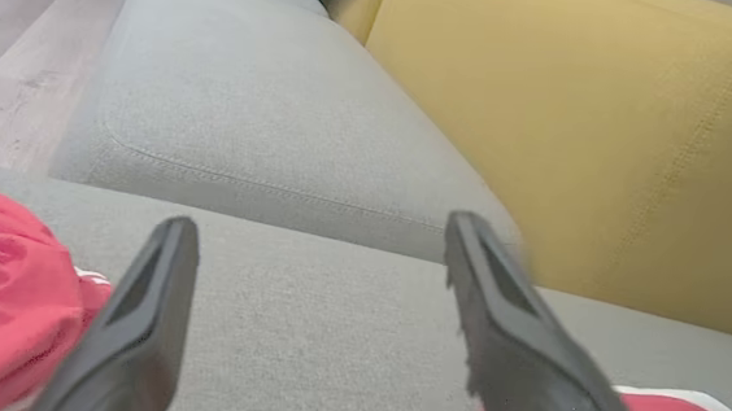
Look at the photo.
How long would a straight line from the spot at pixel (155, 95) to the spot at pixel (236, 301) be (cm)? Number only.
39.5
Checking: how far is the spot at pixel (317, 188) from my camera right now (cm)? Number only.
68.0
what is distance of the spot at pixel (415, 397) to the camera
(Unit: cm) Number only.
36.6
If I drew a straight line from the spot at pixel (317, 188) to the spot at pixel (575, 401), how long would it be (cm)? Number only.
61.9
